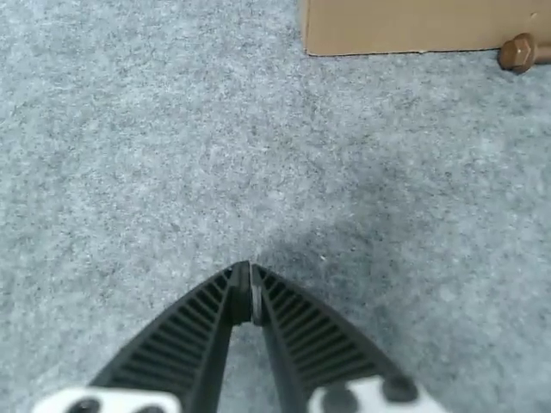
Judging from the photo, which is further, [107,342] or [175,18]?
[175,18]

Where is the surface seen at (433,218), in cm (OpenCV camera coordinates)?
(7.5, 0.5, 18.3)

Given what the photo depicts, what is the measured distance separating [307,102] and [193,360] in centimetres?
15.8

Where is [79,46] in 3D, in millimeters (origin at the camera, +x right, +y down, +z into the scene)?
(-114, -94, 229)

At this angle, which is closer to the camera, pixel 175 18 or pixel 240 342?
pixel 240 342

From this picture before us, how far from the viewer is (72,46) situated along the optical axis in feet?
0.753

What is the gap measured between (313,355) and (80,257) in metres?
0.131

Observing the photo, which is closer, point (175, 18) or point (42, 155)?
point (42, 155)

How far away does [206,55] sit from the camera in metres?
0.226

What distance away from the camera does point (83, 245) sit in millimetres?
179

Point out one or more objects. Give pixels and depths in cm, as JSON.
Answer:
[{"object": "tabletop", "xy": [130, 129], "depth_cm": 20.4}, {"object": "loose bolt", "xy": [521, 52], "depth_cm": 20.9}]

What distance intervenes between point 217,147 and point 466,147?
0.416ft

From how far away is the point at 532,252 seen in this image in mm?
177

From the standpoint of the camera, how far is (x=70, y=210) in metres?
0.186

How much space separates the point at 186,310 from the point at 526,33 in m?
0.230

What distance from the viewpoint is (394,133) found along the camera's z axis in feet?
0.663

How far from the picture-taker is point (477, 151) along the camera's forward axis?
197 mm

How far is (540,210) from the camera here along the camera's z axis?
18.5cm
